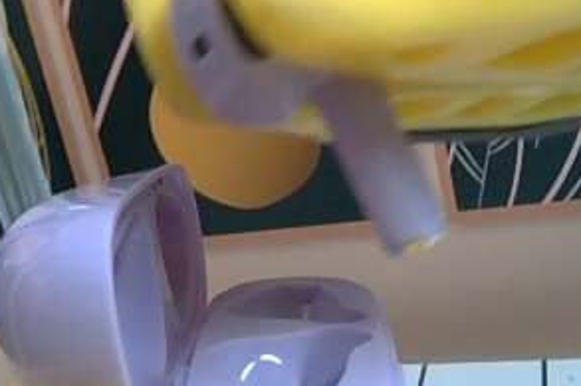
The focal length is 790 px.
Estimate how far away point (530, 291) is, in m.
0.719
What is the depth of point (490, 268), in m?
0.724
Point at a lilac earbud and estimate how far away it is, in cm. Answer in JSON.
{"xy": [254, 90], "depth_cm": 6.4}
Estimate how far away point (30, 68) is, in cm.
81.1
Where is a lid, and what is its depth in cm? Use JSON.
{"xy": [96, 282], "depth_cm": 7.5}
